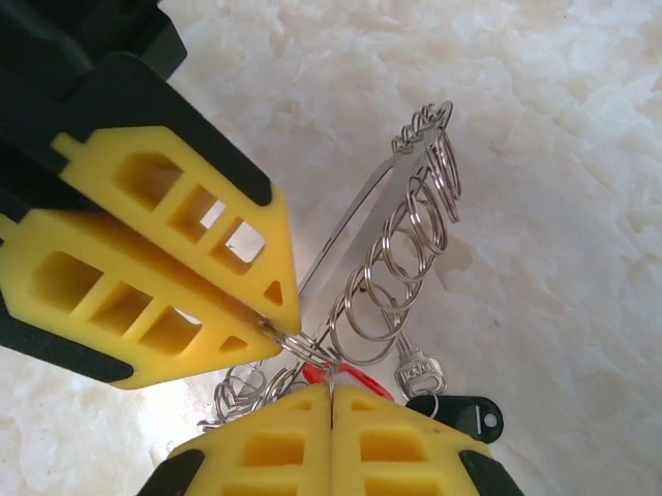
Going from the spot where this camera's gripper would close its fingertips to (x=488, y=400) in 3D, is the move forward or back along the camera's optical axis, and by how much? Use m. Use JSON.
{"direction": "forward", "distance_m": 0.107}

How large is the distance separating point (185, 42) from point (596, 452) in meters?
0.388

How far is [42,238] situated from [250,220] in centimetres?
3.9

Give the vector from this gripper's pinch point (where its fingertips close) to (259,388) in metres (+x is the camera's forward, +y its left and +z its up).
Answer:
(0.126, 0.040, -0.038)

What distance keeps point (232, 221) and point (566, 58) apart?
0.288m

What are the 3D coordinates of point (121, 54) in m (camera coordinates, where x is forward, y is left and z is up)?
(0.071, 0.037, 0.035)

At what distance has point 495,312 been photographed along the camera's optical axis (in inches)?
8.59

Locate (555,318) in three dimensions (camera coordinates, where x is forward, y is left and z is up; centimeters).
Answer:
(21.3, -11.8, -3.5)

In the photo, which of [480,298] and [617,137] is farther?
[617,137]

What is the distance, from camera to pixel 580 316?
0.694 ft

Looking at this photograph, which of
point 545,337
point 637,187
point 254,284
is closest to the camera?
point 254,284

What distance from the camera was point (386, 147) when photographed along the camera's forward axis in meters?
0.267

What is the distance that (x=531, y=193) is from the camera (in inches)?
9.48

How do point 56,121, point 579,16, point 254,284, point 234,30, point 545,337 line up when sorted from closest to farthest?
point 56,121
point 254,284
point 545,337
point 579,16
point 234,30

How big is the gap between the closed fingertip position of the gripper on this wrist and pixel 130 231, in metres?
0.062

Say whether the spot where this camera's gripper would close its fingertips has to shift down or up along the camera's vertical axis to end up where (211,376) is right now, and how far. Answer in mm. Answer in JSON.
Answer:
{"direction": "down", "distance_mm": 34}

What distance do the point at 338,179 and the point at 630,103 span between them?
7.48 inches

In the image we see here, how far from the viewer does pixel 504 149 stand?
0.254 meters

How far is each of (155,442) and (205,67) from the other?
0.267 meters

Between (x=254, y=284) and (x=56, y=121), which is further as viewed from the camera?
(x=254, y=284)

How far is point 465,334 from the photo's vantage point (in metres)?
0.216

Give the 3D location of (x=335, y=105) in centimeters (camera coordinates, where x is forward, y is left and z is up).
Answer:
(28.5, -0.3, 10.3)

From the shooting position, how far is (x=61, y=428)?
226mm

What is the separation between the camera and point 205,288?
0.095 m

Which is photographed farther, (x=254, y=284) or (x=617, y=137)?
(x=617, y=137)

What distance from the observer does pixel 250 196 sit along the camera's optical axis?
0.087 metres

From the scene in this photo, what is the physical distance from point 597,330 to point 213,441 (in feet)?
0.692
